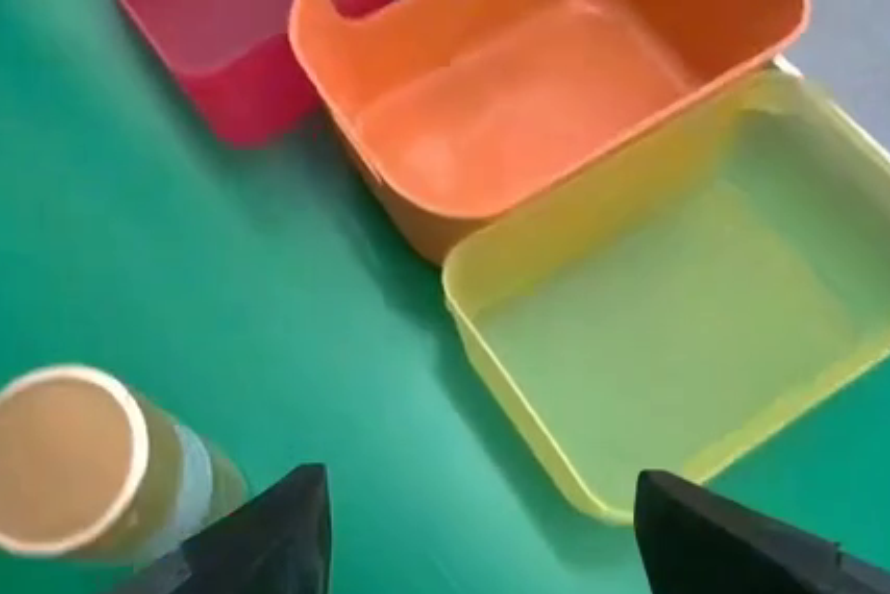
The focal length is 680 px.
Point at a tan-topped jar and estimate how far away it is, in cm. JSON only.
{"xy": [94, 482], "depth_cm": 20.0}
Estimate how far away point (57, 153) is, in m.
0.377
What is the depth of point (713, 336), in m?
0.319
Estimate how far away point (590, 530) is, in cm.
29.8
